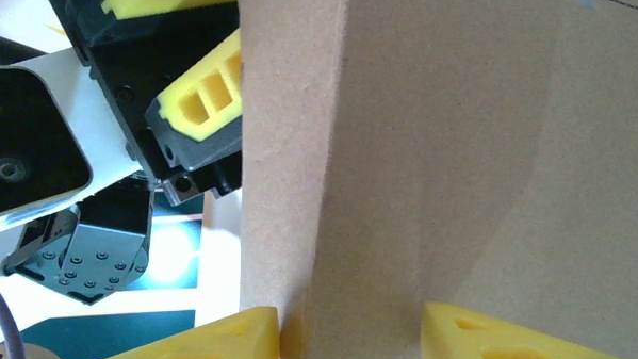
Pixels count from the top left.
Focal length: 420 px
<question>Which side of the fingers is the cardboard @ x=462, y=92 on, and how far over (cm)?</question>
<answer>right 2.4</answer>
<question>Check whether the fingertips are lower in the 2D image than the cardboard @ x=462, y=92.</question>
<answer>yes</answer>
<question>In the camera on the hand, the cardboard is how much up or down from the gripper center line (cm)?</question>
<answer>up 4.7</answer>
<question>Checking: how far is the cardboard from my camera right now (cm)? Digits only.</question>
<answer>9.1</answer>
